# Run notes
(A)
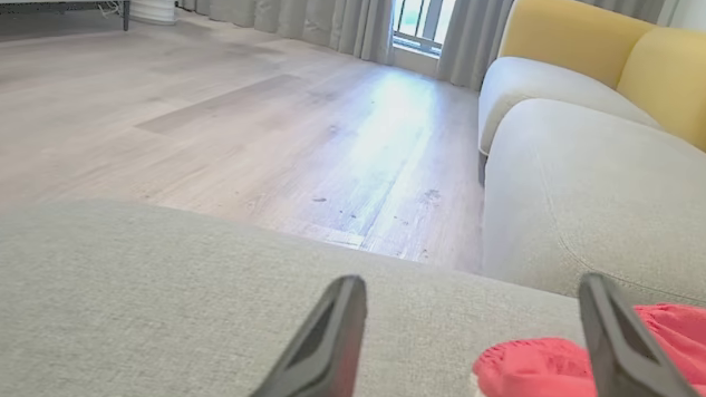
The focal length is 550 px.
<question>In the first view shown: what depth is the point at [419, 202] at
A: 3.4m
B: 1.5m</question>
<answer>B</answer>
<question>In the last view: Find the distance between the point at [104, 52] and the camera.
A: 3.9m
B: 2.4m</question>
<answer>B</answer>
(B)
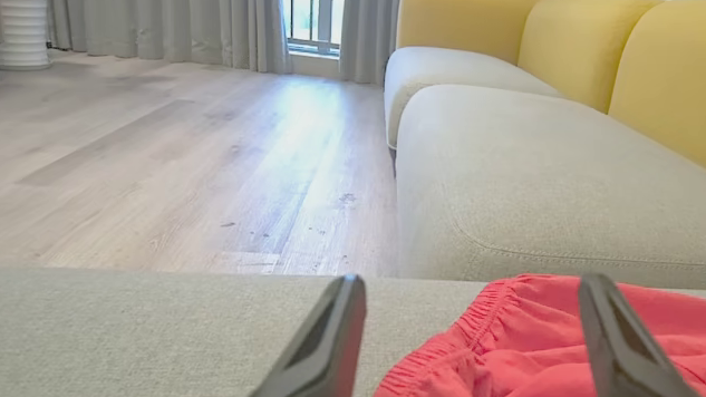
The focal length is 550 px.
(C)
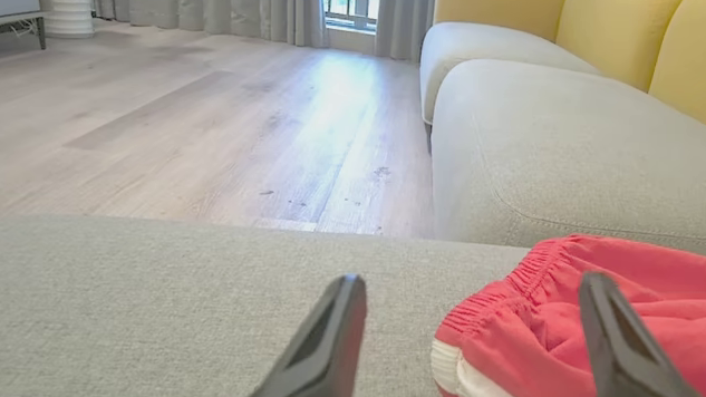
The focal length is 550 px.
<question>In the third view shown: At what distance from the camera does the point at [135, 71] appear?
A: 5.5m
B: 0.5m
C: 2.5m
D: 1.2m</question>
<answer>C</answer>
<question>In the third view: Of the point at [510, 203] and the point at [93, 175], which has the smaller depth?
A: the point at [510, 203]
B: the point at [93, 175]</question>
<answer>A</answer>
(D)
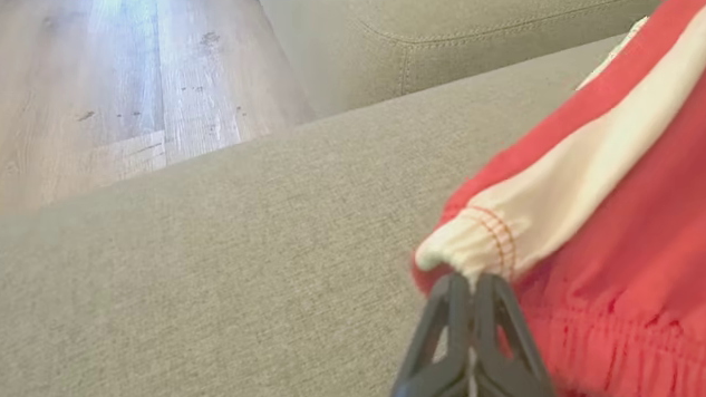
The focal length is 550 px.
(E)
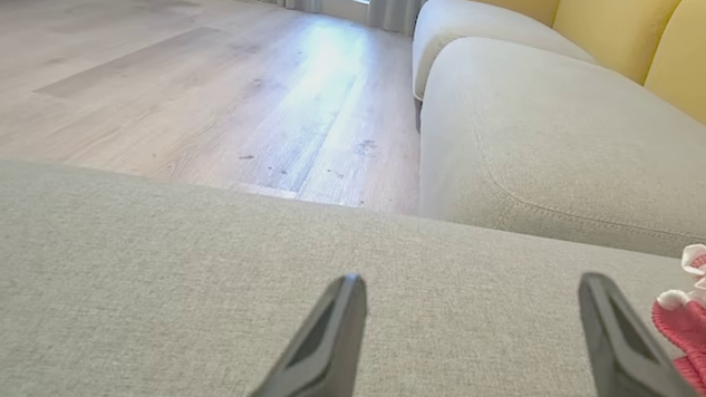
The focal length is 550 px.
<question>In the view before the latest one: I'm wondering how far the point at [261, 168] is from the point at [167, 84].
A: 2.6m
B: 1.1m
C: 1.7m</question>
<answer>B</answer>
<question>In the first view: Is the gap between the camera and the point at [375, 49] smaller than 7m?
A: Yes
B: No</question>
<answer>A</answer>
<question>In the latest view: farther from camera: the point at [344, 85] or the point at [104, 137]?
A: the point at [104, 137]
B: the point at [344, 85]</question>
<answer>B</answer>
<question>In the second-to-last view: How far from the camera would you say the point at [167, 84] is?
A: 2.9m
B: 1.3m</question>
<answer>B</answer>
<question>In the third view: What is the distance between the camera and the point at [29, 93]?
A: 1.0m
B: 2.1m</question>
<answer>B</answer>
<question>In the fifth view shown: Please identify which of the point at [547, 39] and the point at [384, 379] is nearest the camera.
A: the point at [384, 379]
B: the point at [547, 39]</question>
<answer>A</answer>
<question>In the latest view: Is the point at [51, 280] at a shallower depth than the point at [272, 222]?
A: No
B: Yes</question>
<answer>B</answer>
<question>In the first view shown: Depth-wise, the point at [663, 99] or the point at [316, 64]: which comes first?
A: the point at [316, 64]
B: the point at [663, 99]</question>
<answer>B</answer>
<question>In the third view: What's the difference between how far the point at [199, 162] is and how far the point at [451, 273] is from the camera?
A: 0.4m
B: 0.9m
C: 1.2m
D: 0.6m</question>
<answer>C</answer>
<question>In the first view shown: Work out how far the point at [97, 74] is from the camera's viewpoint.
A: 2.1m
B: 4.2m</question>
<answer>A</answer>
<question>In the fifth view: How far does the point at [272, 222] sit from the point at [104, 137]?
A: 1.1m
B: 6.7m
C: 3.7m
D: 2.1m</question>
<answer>A</answer>
